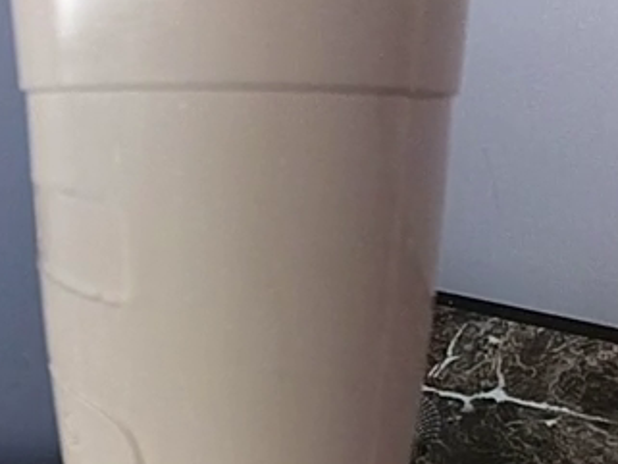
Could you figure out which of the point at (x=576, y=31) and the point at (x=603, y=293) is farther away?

the point at (x=603, y=293)

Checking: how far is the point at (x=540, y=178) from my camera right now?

20.4 inches

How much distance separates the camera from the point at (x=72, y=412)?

2.3 inches

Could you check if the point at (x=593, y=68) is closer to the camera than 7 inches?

no

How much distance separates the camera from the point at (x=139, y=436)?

2.1 inches

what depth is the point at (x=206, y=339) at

2.0 inches

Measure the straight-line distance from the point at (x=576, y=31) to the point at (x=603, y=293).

9.1 inches

